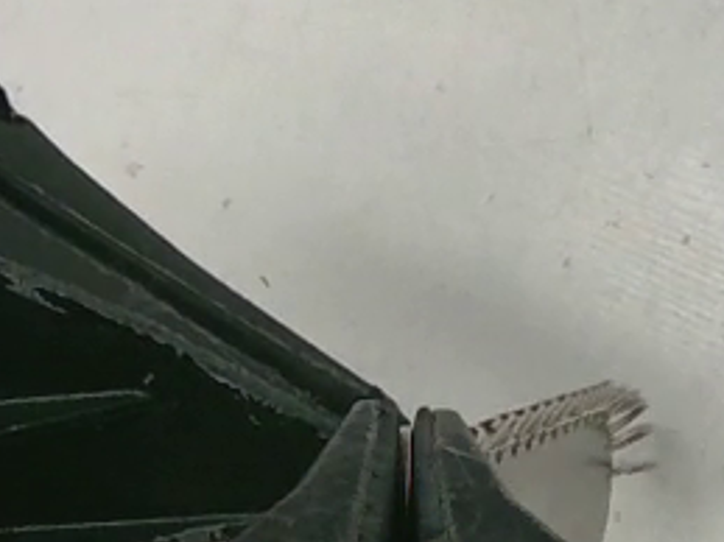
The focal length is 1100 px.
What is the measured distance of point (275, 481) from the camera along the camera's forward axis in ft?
0.51

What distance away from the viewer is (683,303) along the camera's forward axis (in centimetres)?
34.0

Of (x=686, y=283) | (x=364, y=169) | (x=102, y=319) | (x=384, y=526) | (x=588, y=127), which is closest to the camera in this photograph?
(x=384, y=526)

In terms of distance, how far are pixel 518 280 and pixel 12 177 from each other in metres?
0.24

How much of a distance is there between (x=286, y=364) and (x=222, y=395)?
0.037ft

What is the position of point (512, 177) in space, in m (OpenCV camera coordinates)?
(0.052, -0.032, 0.379)

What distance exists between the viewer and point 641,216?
35.3 centimetres

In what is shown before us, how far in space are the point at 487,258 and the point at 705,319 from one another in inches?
3.07

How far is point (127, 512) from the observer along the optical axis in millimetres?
161

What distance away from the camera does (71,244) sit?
158mm

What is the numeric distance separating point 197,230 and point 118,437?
0.29m

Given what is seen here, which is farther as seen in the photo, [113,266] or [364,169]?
[364,169]

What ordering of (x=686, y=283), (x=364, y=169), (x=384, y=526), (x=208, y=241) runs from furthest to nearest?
(x=208, y=241) → (x=364, y=169) → (x=686, y=283) → (x=384, y=526)

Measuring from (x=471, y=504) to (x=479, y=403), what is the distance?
0.867 ft

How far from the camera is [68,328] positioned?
14.9 cm

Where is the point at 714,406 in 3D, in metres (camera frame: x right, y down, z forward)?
(0.107, 0.041, 0.328)

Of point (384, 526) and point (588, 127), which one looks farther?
point (588, 127)

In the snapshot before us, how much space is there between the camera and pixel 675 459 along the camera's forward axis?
33.1 centimetres

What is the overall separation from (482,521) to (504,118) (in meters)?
0.30

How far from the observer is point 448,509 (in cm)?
10.4

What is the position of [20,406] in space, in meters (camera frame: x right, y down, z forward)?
(-0.047, 0.019, 0.155)

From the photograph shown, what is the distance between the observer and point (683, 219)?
0.35 metres

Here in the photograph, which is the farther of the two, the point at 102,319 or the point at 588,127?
the point at 588,127
